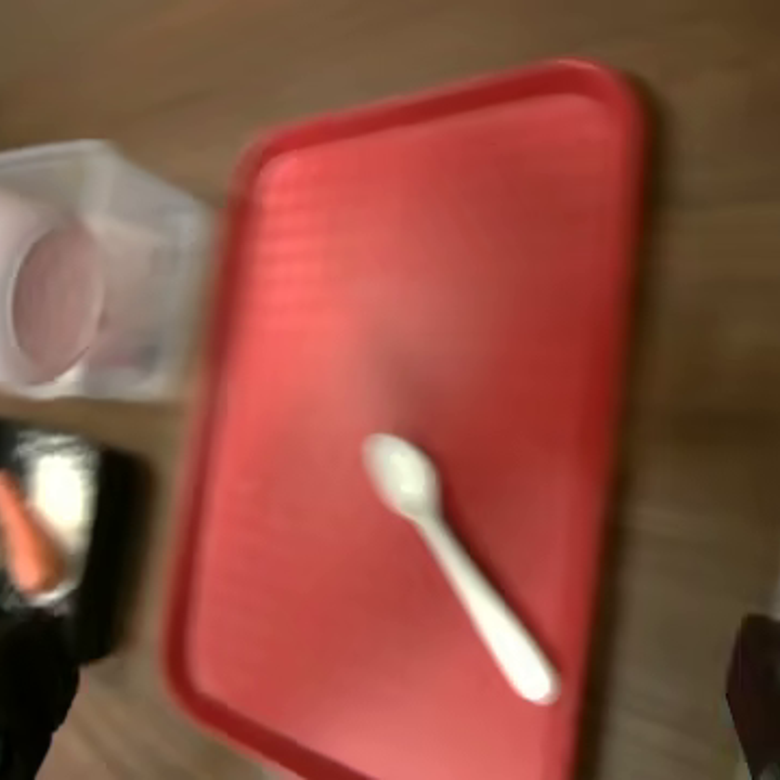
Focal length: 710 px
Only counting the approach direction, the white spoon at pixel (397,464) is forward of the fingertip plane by 26.9 centimeters.
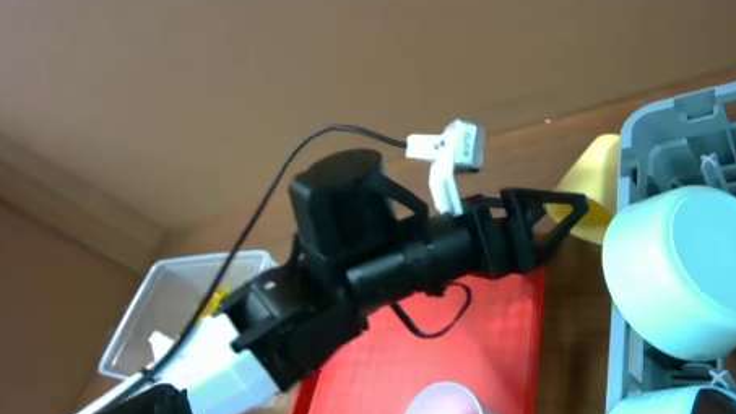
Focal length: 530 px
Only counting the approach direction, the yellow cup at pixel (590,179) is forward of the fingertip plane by 37.5 centimeters.
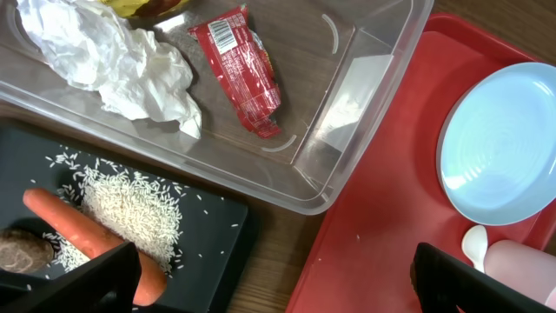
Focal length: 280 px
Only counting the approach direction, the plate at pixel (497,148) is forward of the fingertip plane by 23.1 centimeters.
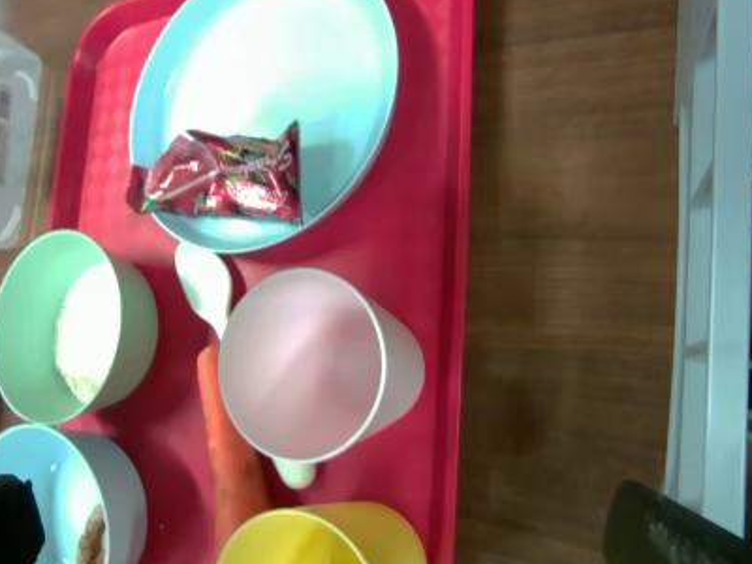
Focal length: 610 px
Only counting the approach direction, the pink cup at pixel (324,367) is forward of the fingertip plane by 19.2 centimeters.
